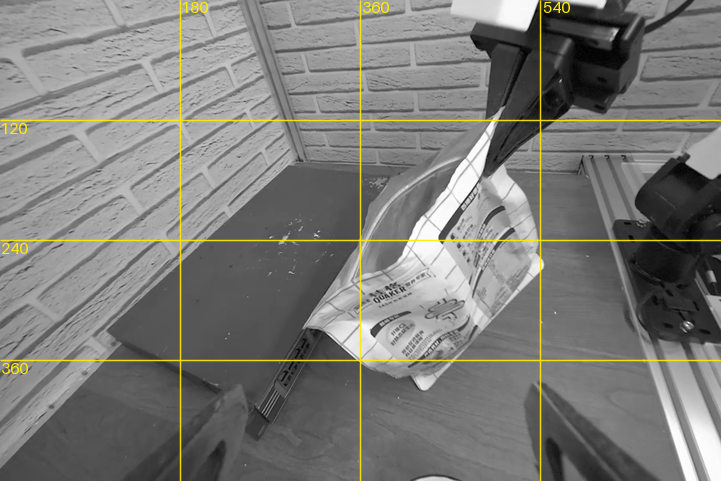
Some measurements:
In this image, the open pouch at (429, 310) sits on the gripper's right.
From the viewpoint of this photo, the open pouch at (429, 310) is 22.8 centimeters away.
